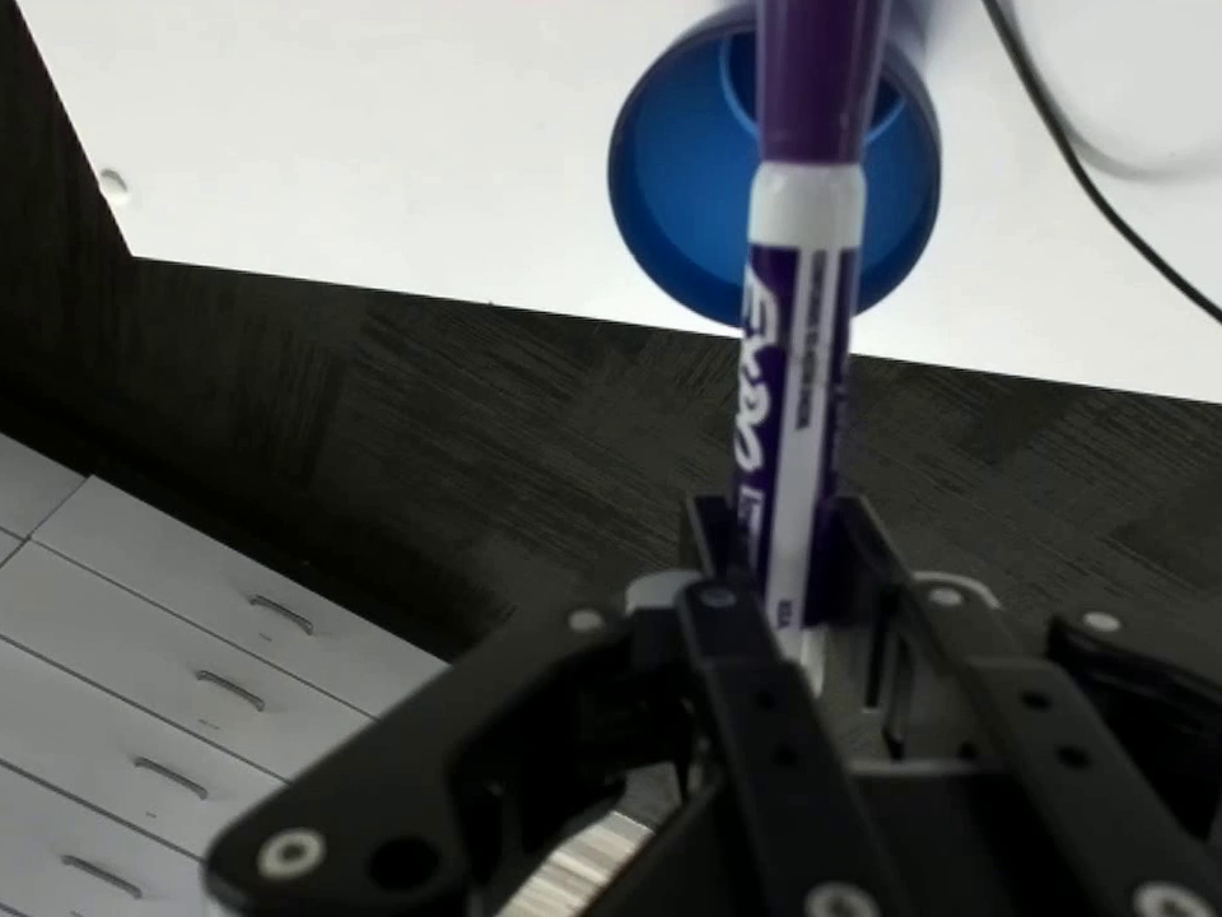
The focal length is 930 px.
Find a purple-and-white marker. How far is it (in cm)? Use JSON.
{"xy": [811, 74], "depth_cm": 12.3}
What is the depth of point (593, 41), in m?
0.29
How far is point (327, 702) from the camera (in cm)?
146.9
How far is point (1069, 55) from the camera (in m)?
0.25
